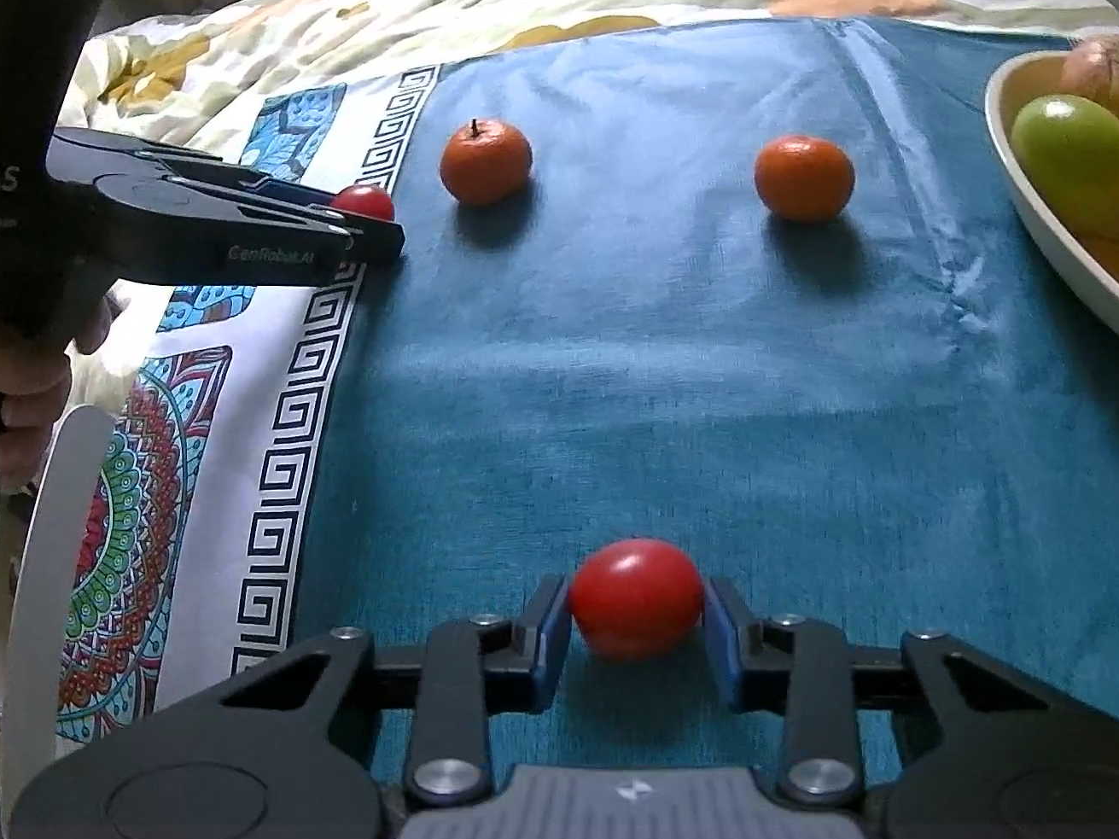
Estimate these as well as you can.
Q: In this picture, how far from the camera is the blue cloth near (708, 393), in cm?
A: Roughly 20.1 centimeters
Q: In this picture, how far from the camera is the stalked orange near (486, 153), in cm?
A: Roughly 23.6 centimeters
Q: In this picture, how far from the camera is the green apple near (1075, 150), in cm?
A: Roughly 16.9 centimeters
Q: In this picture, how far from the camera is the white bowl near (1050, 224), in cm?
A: Roughly 17.2 centimeters
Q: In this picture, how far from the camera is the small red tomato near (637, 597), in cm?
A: Roughly 13.3 centimeters
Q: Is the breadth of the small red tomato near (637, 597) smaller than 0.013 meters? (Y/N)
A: N
